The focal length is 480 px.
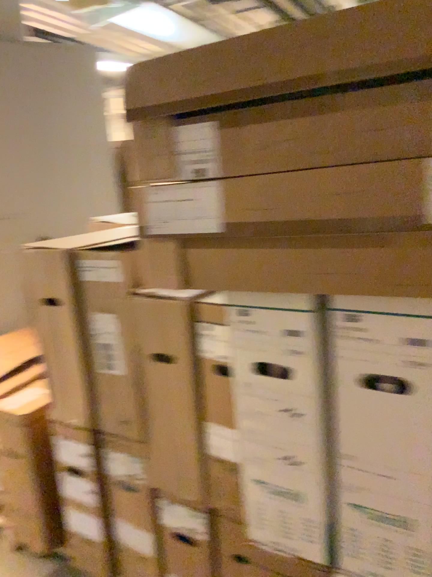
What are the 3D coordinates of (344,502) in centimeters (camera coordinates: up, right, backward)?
(-45, 27, -98)

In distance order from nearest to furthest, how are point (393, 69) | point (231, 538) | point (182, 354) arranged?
point (393, 69), point (182, 354), point (231, 538)

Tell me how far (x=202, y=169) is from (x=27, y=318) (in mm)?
2702

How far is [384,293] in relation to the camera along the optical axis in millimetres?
789

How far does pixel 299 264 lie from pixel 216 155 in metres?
0.25

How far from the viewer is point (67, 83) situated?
11.5 ft

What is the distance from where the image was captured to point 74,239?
164 centimetres

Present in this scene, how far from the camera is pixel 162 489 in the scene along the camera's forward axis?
1580mm

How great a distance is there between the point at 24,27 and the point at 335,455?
350 cm

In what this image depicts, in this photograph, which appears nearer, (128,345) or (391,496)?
(391,496)

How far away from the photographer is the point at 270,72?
0.79 meters

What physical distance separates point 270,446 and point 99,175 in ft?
9.93

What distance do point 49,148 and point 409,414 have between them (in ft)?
10.6

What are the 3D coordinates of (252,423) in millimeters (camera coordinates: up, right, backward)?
(-318, 83, -1076)

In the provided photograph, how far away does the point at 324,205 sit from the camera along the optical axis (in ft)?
2.62

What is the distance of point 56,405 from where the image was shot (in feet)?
6.25

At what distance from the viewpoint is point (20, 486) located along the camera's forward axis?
6.72ft

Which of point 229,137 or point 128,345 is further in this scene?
point 128,345

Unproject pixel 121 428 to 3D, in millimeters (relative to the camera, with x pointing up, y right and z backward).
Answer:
(-498, -319, -1635)

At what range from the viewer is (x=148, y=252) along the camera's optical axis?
4.16ft

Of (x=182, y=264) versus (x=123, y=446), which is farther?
(x=123, y=446)

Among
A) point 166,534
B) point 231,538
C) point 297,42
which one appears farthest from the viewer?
point 166,534

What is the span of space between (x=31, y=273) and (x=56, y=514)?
1725mm
